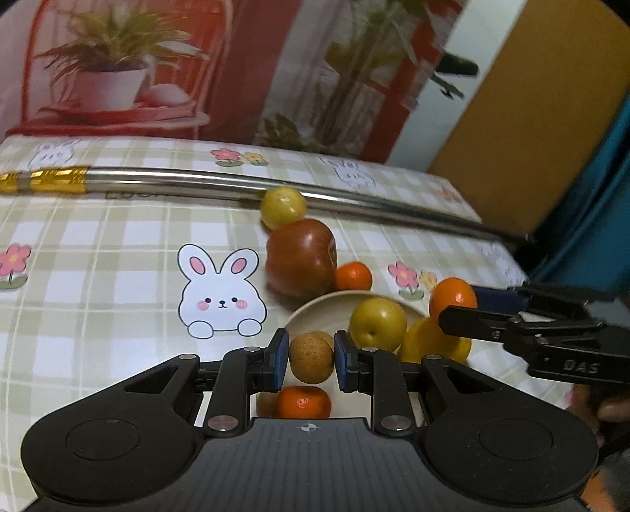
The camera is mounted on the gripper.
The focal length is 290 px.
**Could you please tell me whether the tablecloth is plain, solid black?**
No, the tablecloth has a light checked pattern with printed rabbits and flowers.

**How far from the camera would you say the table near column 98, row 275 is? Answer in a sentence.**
Seen from the camera, the table near column 98, row 275 lies at a depth of 19.8 cm.

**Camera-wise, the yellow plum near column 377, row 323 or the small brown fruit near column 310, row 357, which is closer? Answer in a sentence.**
Of the yellow plum near column 377, row 323 and the small brown fruit near column 310, row 357, nearest the camera position is the small brown fruit.

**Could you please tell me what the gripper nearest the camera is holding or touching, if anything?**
It appears to have a small, round brown fruit between its fingertips.

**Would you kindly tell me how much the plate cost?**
I can't tell from the photo.

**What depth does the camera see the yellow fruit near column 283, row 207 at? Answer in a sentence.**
The distance between the lens and the yellow fruit near column 283, row 207 is 28.3 cm.

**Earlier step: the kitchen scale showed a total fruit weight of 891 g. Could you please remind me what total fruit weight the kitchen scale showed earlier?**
891 g

